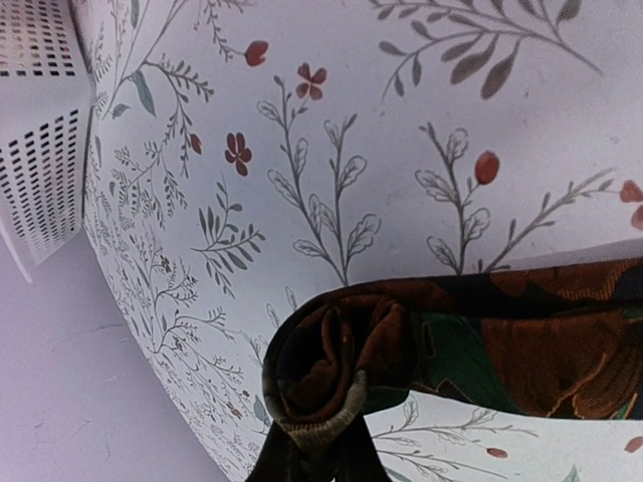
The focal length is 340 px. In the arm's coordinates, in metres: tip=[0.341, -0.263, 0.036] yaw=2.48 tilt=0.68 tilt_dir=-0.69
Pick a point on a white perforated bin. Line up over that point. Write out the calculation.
White perforated bin: pixel (45, 84)
Spot straight below the gripper: (376, 352)
Gap right in the image: about -0.243 m
Gap up in the image: about 0.112 m
Image right, in the arm's axes = (cos(yaw), sin(yaw)) = (cos(2.48), sin(2.48)) = (-0.789, 0.614)
Image up, in the arm's axes = (-sin(yaw), cos(yaw)) = (-0.614, -0.789)
Move = gap right * image right + gap up * image up = -0.243 * (-0.789, 0.614) + 0.112 * (-0.614, -0.789) = (0.123, -0.238) m
New position = tip + move = (0.341, -0.263) + (0.123, -0.238) = (0.464, -0.501) m
Length of the move = sqrt(0.123^2 + (-0.238)^2) = 0.268 m
Lined up before moving (within 0.02 m)? 0.268 >= 0.02, so no
